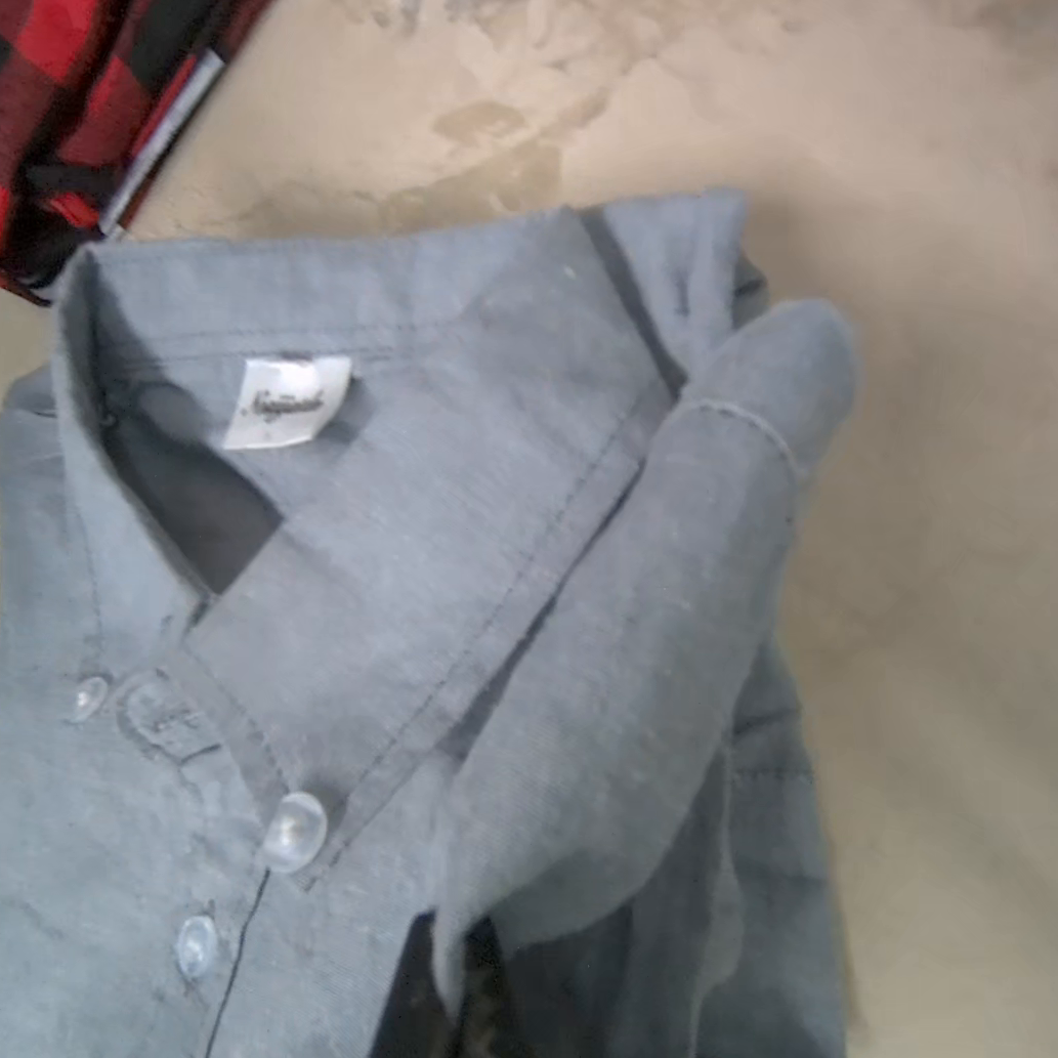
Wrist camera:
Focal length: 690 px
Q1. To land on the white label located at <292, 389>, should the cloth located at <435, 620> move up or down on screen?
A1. up

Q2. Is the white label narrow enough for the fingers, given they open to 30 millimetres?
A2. yes

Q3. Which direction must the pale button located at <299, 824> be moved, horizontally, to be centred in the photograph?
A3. right

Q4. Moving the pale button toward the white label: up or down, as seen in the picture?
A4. up

